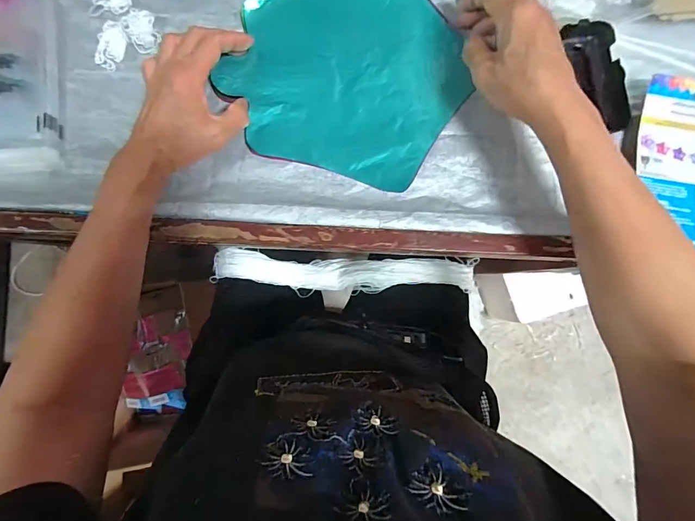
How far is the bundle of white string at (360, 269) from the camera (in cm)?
57.9
